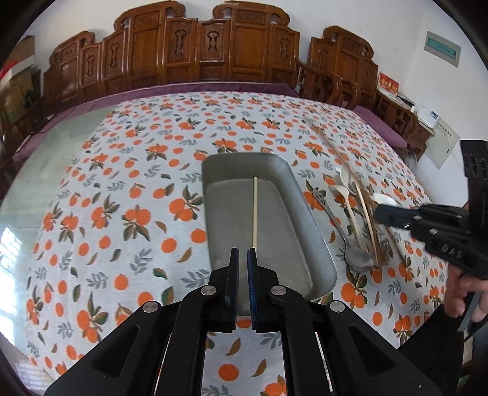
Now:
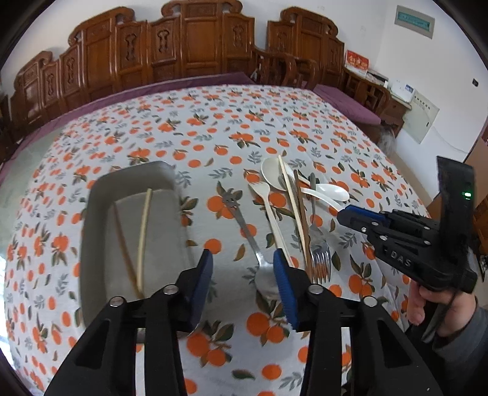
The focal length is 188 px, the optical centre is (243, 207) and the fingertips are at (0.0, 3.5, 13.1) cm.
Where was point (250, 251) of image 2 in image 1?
[338, 236]
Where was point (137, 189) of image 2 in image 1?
[238, 175]
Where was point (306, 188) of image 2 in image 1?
[369, 195]
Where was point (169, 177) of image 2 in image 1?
[281, 169]
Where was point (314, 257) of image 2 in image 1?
[380, 245]
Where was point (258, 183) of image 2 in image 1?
[335, 186]
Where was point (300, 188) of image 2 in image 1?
[365, 194]
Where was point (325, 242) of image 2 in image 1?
[385, 236]
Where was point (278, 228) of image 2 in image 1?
[355, 221]
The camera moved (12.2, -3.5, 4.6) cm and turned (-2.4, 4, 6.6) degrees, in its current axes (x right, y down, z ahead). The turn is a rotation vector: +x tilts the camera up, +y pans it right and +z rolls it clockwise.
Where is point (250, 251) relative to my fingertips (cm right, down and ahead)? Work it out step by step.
Match in image 1: (338, 236)
Lens distortion: too large to triangulate
Depth by eye: about 22.2 cm
Right of the camera = (x - centre x) * depth / focal length = (250 - 243) * 22.2 / 188 = 0.8 cm
Down from the camera = (y - centre y) * depth / focal length = (251 - 207) * 22.2 / 188 = 5.2 cm
Offset = (right, down, depth) - fingertips = (0.8, 5.2, 22.2) - (0.0, 3.5, 13.1) = (0.8, 1.7, 9.1) cm
Is that point where the fingertips would close? no
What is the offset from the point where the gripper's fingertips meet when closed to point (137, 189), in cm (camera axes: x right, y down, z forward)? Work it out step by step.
Match in image 1: (238, 175)
Lens distortion: too large to triangulate
Depth by eye: about 24.4 cm
Right of the camera: about -15.7 cm
Down from the camera: about -2.6 cm
Offset = (right, down, depth) - fingertips = (-15.7, -2.6, 24.4) - (0.0, 3.5, 13.1) = (-15.7, -6.1, 11.3) cm
Is that point where the fingertips would close? no
